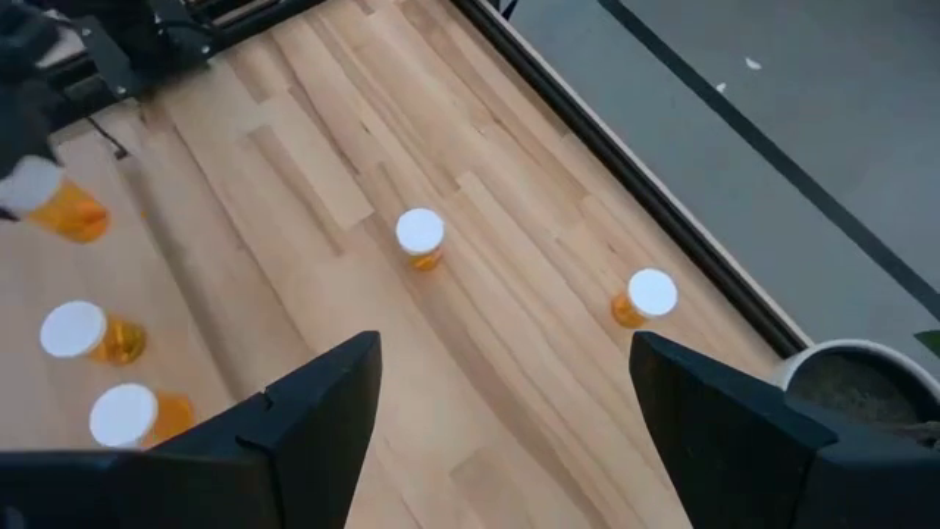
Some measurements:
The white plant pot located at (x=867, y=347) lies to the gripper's right.
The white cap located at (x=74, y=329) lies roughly 41.1 centimeters from the fingertips.
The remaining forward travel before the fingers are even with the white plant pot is 21.5 centimeters.
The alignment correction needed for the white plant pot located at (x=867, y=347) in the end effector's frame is 29.0 centimeters right and 12.5 centimeters down.
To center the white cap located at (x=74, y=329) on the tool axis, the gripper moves 31.8 centimeters left and 11.9 centimeters down.
